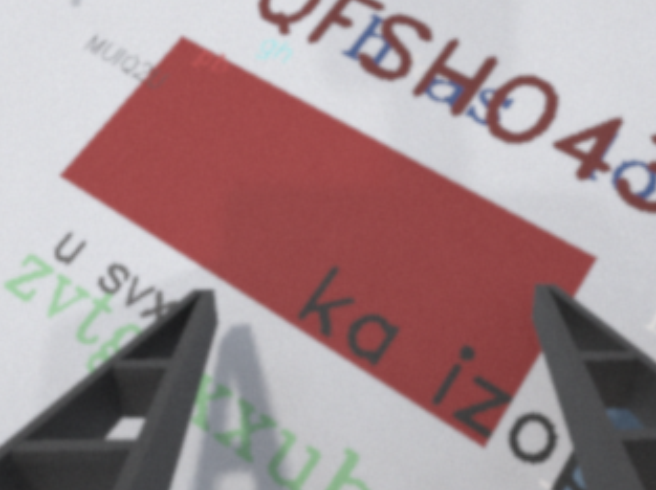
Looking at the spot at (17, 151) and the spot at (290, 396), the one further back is the spot at (17, 151).
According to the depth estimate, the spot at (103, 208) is 0.135 meters from the camera.
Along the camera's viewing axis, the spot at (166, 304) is 0.126 meters out.
